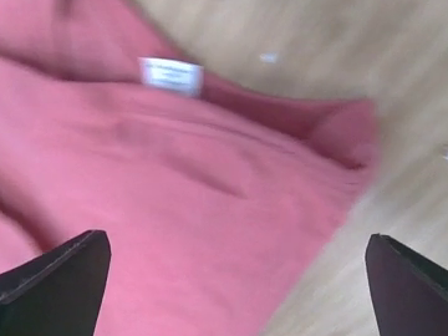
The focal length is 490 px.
Question: Sighting down the gripper, is the small white tag at pixel [176, 76] within 20 millimetres of that line?
Answer: No.

Question: How far do the fingertips need to slide left or right to match up with the cloth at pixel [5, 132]? No need to be exact. Don't use digits.
Answer: Left: one hundred forty-four millimetres.

Question: the depth at the small white tag at pixel [176, 76]? No need to be exact. Don't use digits.
Answer: Two hundred thirty-five millimetres.

Question: Would the cloth remain out ahead of the end effector after it moves 57 millimetres forward?
Answer: Yes.

